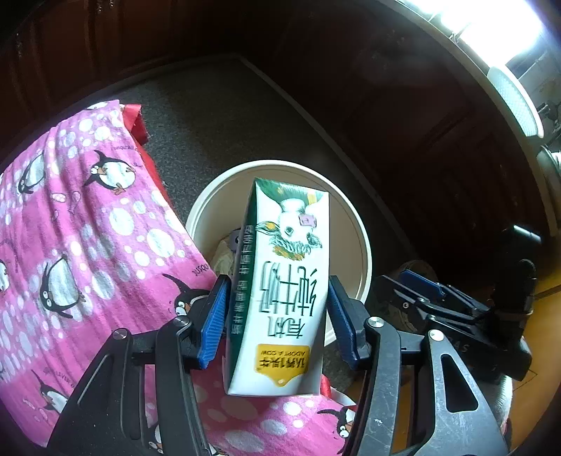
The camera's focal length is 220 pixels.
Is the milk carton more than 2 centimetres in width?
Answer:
yes
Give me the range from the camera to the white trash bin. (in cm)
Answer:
32 centimetres
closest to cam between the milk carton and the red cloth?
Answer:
the milk carton
